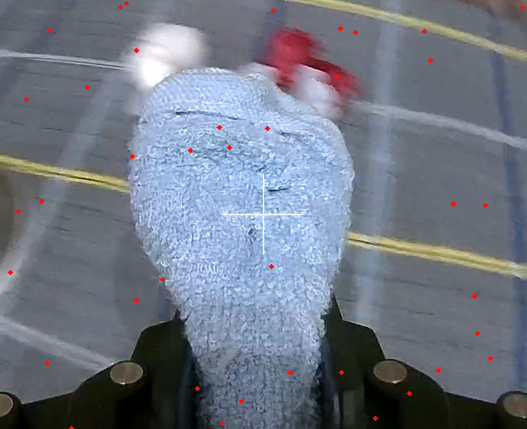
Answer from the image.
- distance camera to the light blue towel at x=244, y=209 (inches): 4
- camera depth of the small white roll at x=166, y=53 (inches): 11
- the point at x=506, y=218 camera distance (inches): 10
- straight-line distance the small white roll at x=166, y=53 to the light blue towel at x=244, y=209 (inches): 9
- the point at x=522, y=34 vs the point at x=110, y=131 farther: point at x=522, y=34
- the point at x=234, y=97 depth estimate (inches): 5
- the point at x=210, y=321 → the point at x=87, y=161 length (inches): 9
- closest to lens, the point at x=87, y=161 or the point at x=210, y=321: point at x=210, y=321
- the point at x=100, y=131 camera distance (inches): 11
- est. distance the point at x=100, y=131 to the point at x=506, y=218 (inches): 11
